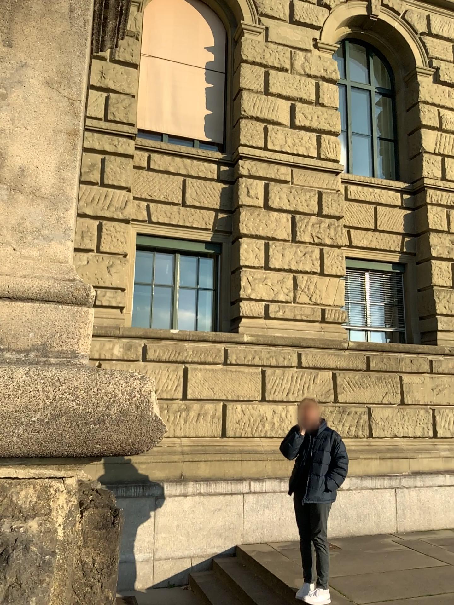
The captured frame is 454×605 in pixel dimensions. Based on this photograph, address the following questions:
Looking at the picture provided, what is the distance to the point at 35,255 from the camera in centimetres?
102

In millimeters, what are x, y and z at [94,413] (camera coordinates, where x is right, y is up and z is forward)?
(-213, -190, 815)

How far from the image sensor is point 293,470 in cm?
496

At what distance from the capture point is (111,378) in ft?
2.75

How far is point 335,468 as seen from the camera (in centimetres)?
478

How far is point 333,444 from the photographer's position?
4.84 metres

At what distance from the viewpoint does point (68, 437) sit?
0.81 meters

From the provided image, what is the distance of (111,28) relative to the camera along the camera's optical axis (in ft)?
4.92

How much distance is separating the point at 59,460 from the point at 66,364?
188 millimetres

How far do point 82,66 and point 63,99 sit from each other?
102mm

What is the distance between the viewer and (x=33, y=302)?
98 centimetres

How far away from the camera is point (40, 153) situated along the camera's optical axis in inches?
41.9

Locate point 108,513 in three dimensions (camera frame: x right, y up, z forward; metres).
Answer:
(-0.23, -0.42, 0.99)

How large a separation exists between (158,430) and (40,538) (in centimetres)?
27

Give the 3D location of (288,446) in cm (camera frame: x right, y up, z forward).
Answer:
(62, -149, 498)
